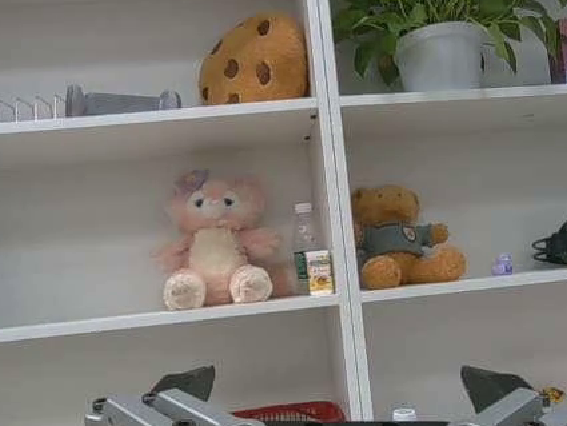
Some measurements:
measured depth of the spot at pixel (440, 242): 1.06 m
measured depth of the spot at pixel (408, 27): 1.02 m
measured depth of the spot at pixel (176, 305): 0.89 m
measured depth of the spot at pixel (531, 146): 1.19 m
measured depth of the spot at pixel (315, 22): 0.95 m
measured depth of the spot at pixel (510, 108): 1.03 m
